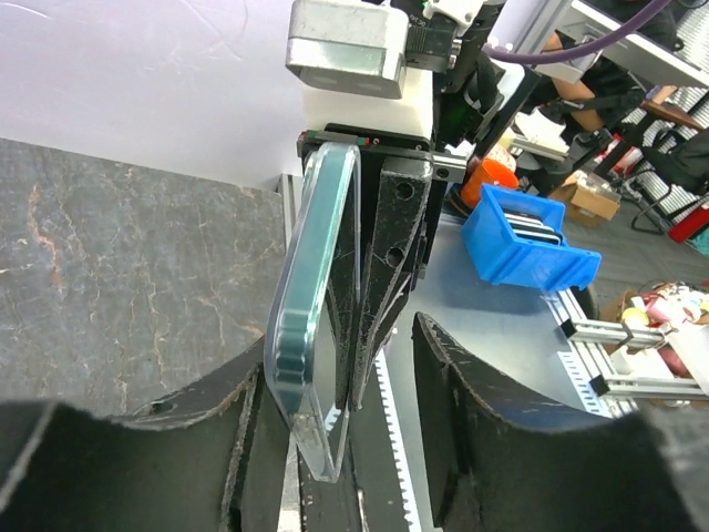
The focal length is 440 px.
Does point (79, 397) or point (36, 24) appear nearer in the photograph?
point (79, 397)

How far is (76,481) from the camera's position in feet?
0.127

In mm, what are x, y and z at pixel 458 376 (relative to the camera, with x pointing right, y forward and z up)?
(20, 91, -23)

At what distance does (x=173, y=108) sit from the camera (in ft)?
2.155

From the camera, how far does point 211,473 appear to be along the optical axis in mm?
62

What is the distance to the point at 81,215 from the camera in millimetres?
564

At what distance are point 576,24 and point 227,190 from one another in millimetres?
714

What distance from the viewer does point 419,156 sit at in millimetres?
189

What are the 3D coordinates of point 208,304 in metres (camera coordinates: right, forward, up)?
(-0.193, 0.549, -0.047)

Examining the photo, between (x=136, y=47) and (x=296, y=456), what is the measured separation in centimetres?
57.0

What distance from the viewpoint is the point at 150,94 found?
63.7 centimetres

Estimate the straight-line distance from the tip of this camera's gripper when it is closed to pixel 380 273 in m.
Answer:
0.059

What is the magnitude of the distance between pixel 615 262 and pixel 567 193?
560 mm

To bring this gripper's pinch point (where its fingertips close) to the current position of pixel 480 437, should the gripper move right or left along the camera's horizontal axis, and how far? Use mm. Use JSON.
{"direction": "right", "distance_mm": 20}

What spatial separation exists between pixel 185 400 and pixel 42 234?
0.575 meters

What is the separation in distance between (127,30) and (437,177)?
1.880 ft

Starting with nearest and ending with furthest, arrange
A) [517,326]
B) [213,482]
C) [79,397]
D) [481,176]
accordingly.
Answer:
[213,482] < [79,397] < [517,326] < [481,176]

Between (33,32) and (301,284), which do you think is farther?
(33,32)

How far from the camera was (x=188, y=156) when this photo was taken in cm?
72.0

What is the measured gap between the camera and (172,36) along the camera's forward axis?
0.585 metres

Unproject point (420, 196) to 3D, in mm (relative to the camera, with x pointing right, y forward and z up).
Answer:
(26, 188, 30)

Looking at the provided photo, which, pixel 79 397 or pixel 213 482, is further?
pixel 79 397

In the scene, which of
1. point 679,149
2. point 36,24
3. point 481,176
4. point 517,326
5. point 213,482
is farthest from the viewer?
point 679,149

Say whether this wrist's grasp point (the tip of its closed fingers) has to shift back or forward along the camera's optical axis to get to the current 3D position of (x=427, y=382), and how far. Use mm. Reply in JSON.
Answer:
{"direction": "back", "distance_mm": 33}

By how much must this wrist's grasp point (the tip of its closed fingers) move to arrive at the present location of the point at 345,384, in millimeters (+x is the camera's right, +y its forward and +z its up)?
(-6, 61, -38)

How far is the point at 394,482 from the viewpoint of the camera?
1.588ft

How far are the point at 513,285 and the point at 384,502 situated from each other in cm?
49.5
